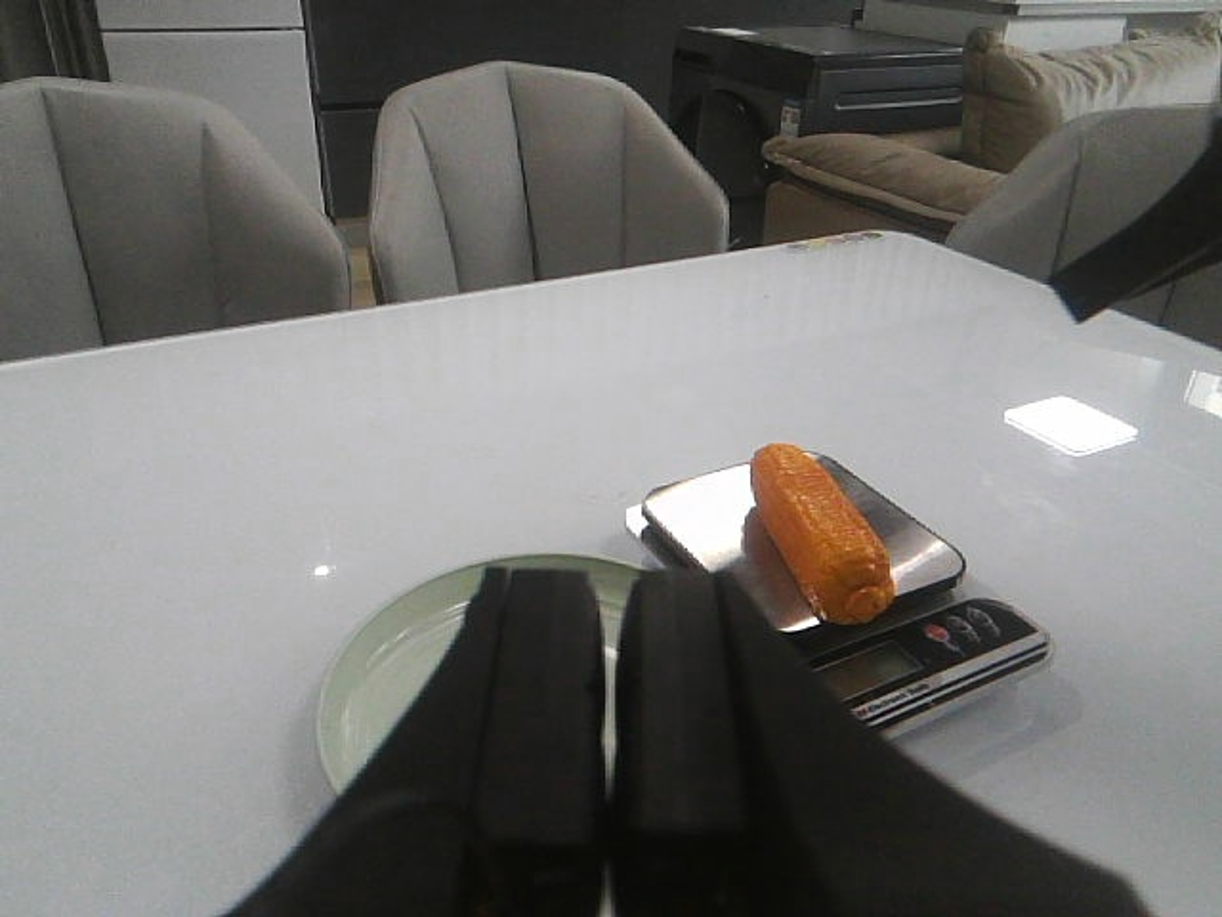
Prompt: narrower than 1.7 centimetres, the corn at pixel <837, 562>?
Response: No

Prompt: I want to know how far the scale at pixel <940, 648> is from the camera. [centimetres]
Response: 46.3 centimetres

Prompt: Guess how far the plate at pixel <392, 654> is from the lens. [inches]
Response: 18.1 inches

